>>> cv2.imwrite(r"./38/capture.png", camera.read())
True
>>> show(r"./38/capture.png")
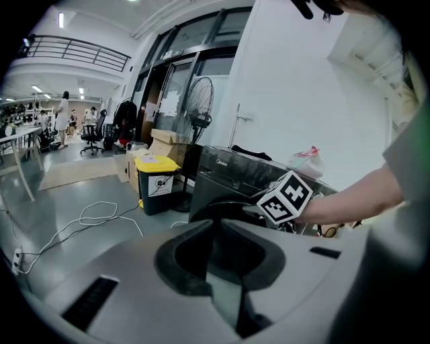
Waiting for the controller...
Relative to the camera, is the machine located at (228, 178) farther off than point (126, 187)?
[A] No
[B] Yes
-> [A] No
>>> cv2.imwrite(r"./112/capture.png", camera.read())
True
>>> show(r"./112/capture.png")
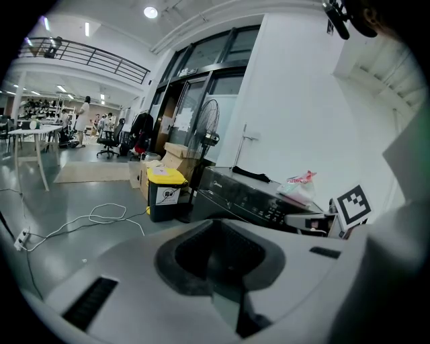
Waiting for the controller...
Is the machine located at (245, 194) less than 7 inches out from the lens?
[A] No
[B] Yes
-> [A] No
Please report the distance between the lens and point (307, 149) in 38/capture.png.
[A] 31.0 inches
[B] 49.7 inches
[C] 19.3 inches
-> [A] 31.0 inches
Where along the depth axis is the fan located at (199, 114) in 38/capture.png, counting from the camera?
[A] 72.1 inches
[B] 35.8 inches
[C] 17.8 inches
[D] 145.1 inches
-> [B] 35.8 inches
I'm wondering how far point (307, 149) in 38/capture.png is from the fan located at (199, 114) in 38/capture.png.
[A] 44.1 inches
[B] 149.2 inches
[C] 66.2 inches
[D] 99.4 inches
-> [A] 44.1 inches
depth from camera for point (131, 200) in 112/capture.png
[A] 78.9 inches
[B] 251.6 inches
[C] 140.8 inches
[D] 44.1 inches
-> [D] 44.1 inches
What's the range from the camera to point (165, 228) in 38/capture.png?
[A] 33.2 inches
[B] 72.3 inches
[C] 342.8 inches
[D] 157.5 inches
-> [A] 33.2 inches
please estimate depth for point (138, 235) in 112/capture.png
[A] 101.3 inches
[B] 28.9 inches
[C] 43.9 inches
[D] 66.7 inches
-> [B] 28.9 inches
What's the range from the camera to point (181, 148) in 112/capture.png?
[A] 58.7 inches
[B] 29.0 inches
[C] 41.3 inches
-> [A] 58.7 inches
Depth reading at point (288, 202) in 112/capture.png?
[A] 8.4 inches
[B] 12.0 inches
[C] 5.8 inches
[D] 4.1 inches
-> [B] 12.0 inches
